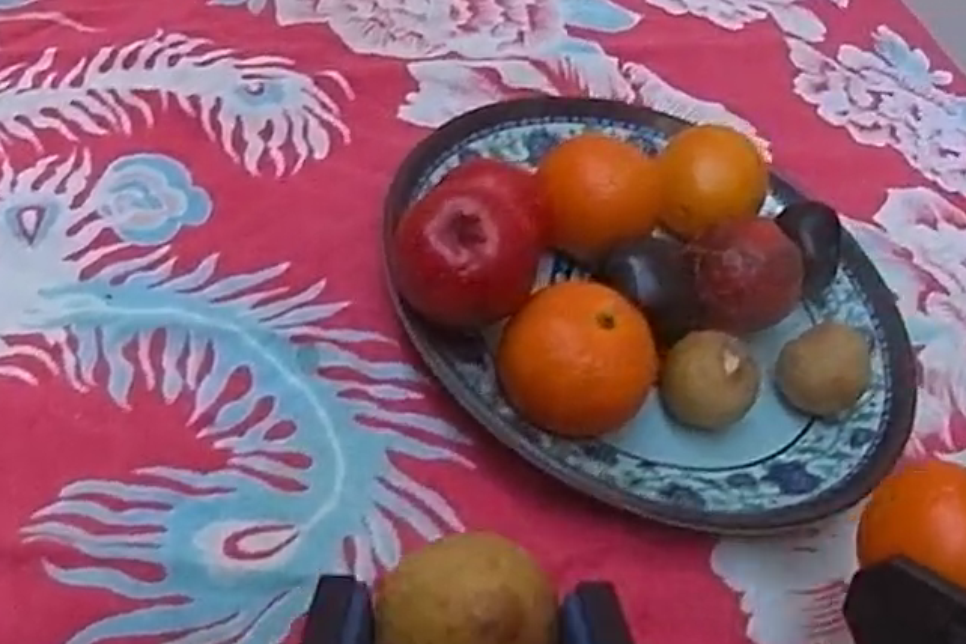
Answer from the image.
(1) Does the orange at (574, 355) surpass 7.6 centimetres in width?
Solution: nope
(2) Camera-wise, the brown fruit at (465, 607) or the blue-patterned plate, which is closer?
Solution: The brown fruit is the nearer one.
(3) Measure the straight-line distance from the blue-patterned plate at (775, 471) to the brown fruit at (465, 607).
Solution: I get 12.1 centimetres.
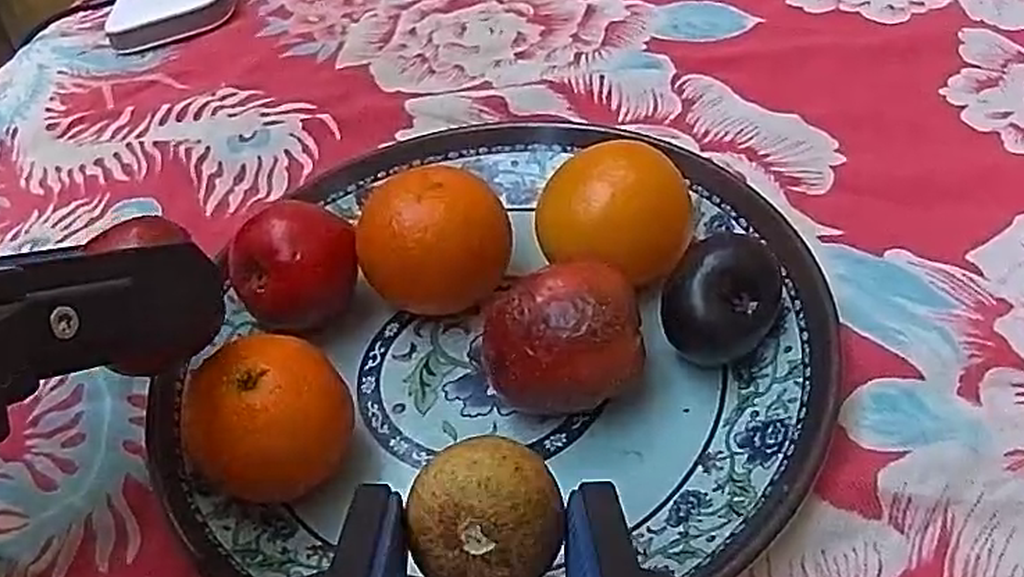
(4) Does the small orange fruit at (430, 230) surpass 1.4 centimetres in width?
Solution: yep
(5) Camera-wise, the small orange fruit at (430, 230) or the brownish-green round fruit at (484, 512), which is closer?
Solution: The brownish-green round fruit is the nearer one.
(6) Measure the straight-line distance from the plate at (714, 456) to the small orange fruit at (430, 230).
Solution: I get 7.6 centimetres.
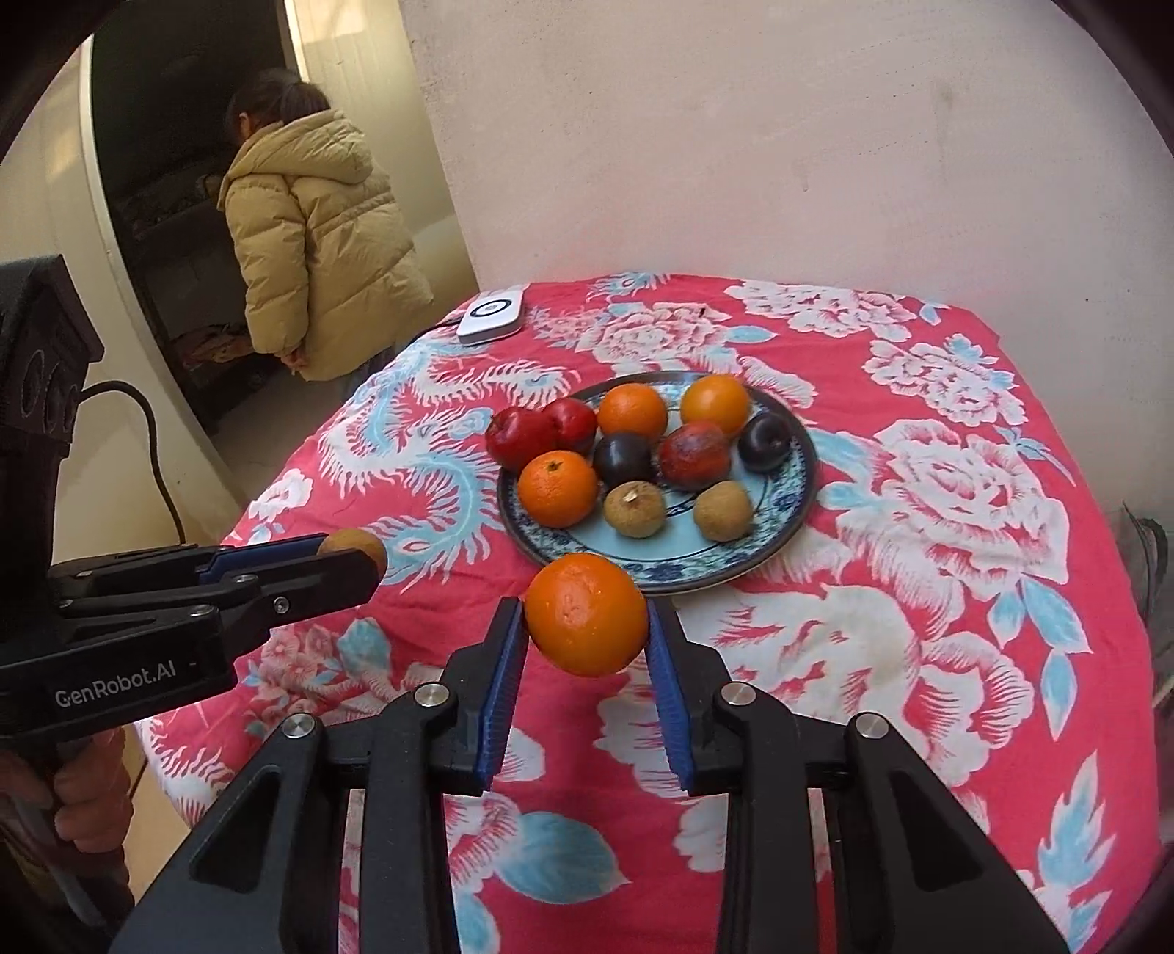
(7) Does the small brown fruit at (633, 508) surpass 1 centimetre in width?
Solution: yep
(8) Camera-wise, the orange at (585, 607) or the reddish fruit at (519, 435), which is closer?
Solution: The orange is the nearer one.
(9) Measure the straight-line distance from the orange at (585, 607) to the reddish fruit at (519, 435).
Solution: I get 11.1 centimetres.
